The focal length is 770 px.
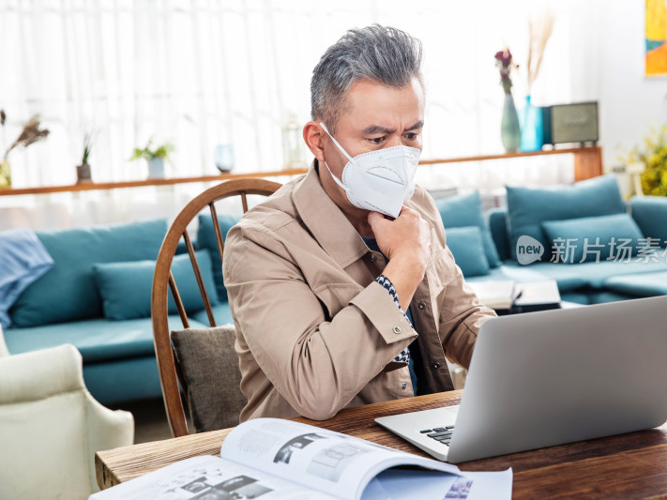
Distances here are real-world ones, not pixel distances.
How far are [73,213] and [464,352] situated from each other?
10.4 ft

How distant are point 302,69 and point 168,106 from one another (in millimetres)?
801

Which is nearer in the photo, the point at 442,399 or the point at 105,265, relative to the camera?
the point at 442,399

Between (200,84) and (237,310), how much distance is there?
3317mm

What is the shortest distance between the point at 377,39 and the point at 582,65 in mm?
4193

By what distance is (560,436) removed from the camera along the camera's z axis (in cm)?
84

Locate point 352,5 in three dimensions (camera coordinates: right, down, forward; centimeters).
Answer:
(11, -145, 456)

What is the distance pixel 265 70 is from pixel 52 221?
1436mm

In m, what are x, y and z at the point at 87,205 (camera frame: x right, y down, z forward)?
(-1.30, -0.23, 4.10)

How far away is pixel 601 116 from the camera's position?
5.12 m

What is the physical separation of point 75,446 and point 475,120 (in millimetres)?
3530

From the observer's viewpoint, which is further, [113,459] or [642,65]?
[642,65]

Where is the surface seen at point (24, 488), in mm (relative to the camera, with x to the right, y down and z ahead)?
(-707, 546, 1775)

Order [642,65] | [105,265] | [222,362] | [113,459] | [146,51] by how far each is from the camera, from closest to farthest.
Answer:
[113,459]
[222,362]
[105,265]
[146,51]
[642,65]

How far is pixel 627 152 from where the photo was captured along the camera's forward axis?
16.7 feet

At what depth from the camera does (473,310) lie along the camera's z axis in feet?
4.63

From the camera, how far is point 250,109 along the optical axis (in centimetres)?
439

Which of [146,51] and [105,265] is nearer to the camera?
[105,265]

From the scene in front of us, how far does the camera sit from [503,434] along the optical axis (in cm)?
80

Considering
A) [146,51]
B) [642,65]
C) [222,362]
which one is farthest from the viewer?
[642,65]

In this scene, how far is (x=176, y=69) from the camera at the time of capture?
4.25m

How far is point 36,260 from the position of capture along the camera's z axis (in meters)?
3.45

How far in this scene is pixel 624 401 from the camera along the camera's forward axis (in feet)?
2.76
